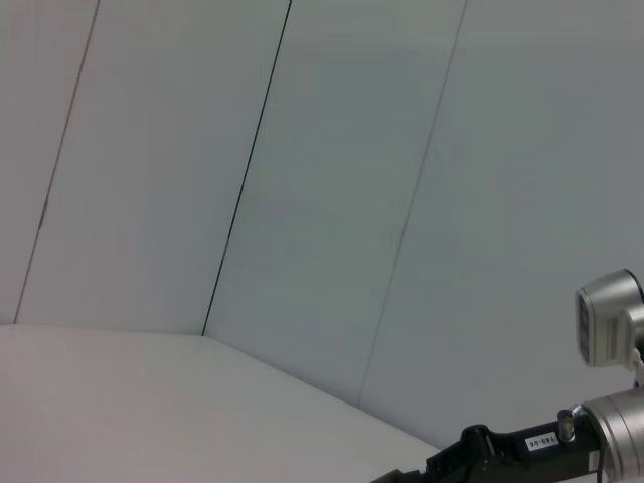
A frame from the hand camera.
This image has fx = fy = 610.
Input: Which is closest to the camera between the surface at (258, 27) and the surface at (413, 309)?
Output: The surface at (413, 309).
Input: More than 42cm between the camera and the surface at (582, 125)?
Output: Yep.
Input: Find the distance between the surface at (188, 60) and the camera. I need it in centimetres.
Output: About 110.4cm.
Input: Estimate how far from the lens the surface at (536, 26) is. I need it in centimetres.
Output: About 95.9cm.
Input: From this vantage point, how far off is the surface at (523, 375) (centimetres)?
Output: About 85.2cm.
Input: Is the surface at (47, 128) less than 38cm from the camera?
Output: Nope.
